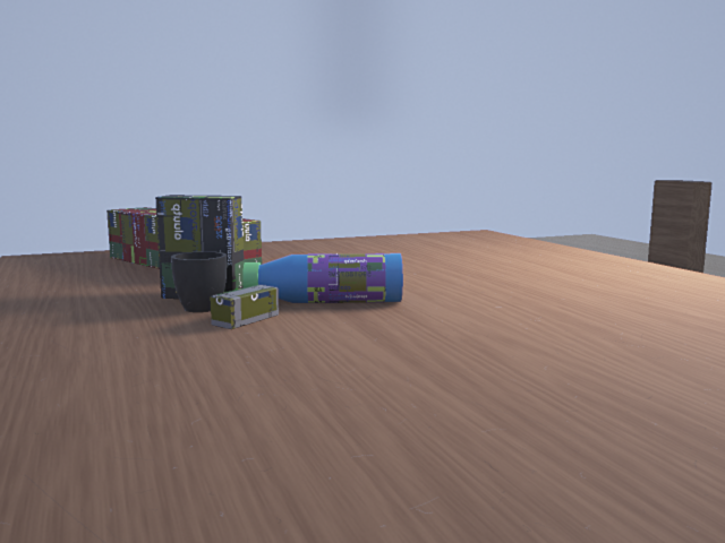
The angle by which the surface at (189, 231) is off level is 90°.
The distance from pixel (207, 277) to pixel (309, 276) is 86 mm.
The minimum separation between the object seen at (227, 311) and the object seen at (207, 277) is 27 mm.
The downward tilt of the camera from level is 11°.
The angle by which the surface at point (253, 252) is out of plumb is 0°.
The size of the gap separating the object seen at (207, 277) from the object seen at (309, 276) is 14 mm.
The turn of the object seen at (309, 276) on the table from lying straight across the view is 3°.
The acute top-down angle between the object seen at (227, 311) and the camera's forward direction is 34°.
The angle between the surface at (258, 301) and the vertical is 0°.
